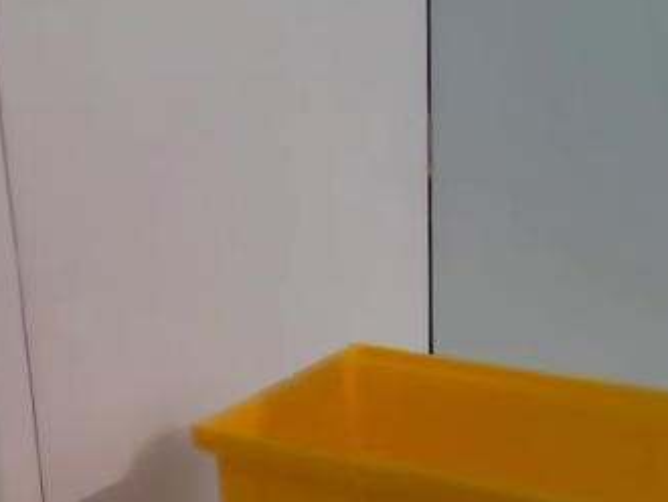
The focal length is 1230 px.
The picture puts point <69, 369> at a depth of 582 mm.
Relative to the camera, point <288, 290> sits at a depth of 739 mm.
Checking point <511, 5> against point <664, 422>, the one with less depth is point <664, 422>.
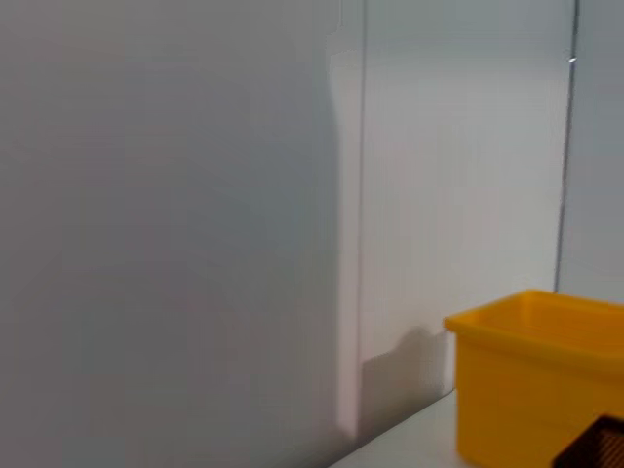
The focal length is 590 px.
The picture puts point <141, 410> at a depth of 389 mm.
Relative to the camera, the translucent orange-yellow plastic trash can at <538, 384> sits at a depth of 426 mm.
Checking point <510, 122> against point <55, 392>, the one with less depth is point <55, 392>.
